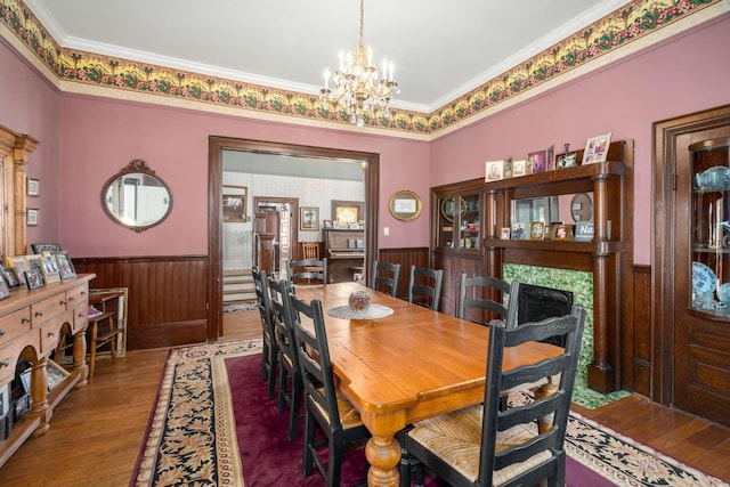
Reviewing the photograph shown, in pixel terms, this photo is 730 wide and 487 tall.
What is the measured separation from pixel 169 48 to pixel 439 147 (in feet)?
11.4

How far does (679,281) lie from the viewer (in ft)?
8.45

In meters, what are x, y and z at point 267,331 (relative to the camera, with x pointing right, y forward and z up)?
(-0.77, 2.82, -0.70)

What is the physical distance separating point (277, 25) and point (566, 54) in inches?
105

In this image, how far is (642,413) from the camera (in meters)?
2.54

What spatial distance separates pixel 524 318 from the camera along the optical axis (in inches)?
141

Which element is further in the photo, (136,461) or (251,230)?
(251,230)

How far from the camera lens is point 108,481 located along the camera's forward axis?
5.99 feet

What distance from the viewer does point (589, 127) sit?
3.14 meters

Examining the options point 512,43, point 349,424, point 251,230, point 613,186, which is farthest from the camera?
point 251,230

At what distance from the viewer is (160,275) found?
3932mm

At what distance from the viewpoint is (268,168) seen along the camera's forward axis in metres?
8.48

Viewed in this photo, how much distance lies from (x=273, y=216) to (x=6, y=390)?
7260 millimetres

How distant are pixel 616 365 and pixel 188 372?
3.66m

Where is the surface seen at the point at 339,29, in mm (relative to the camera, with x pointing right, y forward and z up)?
(-235, 3250, 1960)

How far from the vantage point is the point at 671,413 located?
2531mm

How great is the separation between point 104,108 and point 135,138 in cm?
39

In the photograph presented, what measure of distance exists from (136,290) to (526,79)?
4.71 metres

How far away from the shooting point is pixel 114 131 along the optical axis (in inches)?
147

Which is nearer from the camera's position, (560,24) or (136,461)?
(136,461)

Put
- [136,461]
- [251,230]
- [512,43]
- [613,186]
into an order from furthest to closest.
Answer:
[251,230], [512,43], [613,186], [136,461]

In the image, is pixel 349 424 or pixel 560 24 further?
pixel 560 24

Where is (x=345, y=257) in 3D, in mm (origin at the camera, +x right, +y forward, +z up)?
(-458, 8156, -314)
